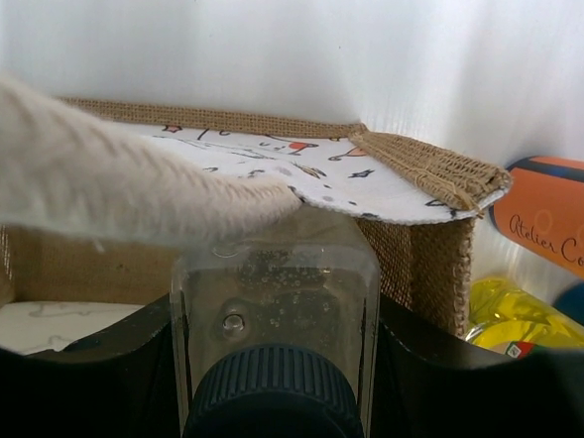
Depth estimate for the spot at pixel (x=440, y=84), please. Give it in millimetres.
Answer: 226 mm
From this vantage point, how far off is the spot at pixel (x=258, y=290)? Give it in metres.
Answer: 0.089 m
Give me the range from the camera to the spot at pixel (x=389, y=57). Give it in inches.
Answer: 8.7 in
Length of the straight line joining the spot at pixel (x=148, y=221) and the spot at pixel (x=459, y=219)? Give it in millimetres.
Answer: 64 mm
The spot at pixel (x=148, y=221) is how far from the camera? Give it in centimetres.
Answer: 8.1 cm
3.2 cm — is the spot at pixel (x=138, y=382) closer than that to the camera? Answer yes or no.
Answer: no
